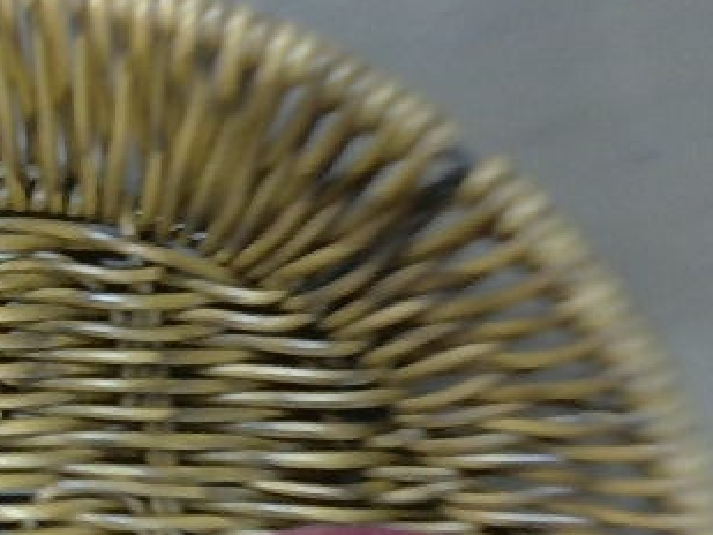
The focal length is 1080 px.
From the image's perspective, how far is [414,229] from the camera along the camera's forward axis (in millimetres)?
173

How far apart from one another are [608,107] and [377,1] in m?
0.045

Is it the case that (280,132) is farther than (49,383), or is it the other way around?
(49,383)

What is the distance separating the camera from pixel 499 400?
0.187m

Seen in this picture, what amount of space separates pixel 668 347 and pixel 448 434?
45mm

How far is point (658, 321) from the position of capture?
20.7 cm

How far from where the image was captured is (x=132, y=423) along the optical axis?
0.200m

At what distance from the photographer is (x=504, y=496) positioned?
0.196m

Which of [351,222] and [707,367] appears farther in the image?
[707,367]

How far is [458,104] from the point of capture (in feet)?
0.648

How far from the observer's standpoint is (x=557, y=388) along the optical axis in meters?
0.178

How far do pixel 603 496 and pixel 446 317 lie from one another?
4.0 cm

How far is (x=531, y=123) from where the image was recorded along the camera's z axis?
0.199 metres

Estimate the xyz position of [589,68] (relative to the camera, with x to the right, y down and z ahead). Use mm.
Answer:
(41, -35, 199)

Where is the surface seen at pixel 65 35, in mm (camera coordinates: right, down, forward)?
(-43, -34, 159)

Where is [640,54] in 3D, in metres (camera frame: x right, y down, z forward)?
(0.049, -0.037, 0.199)

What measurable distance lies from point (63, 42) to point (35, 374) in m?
0.065

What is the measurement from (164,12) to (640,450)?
0.325ft

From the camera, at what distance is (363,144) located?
16.7cm

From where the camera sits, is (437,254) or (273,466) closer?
(437,254)
